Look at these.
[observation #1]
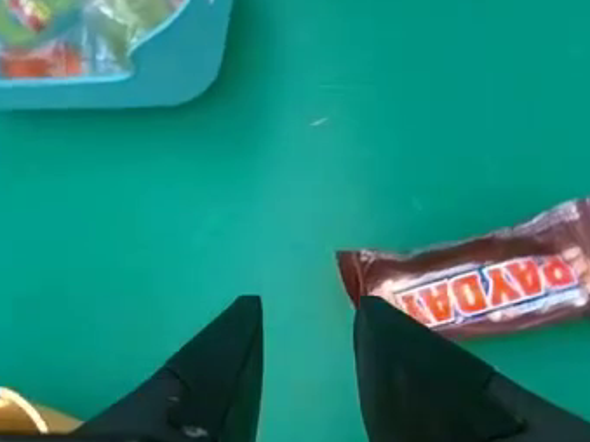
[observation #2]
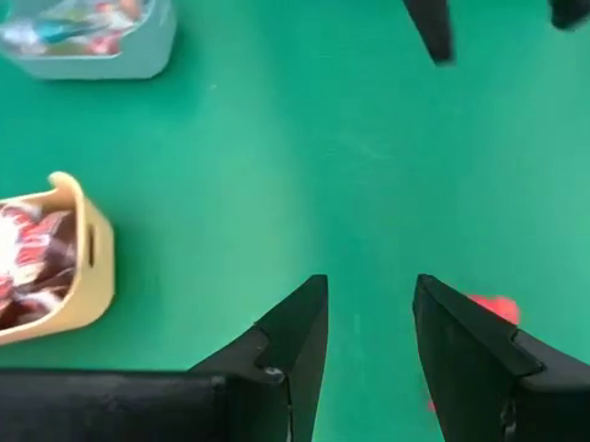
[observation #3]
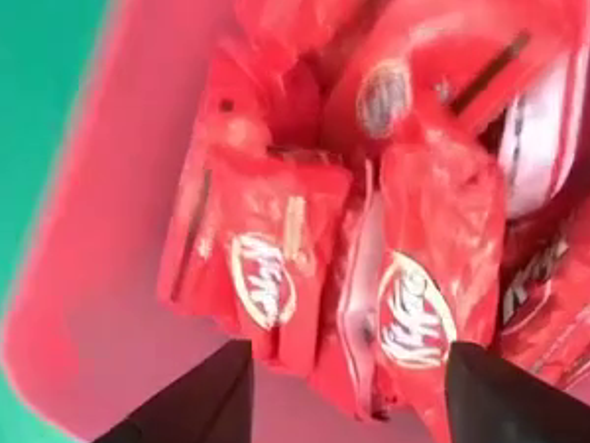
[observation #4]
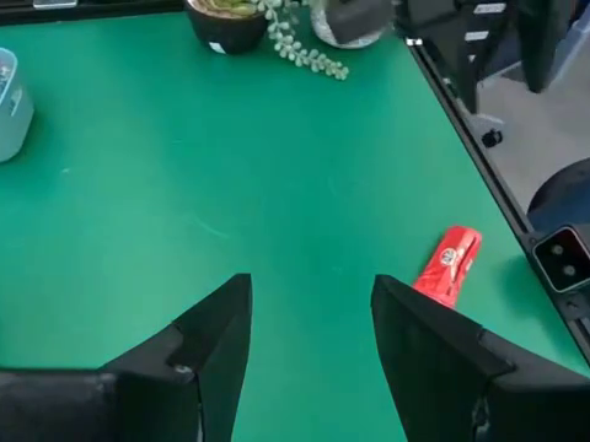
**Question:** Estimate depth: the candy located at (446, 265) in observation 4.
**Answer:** It's 32.9 cm away.

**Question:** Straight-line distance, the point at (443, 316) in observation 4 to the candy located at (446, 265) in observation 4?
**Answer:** Straight line: 26.6 cm.

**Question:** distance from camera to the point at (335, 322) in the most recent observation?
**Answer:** About 31.4 cm.

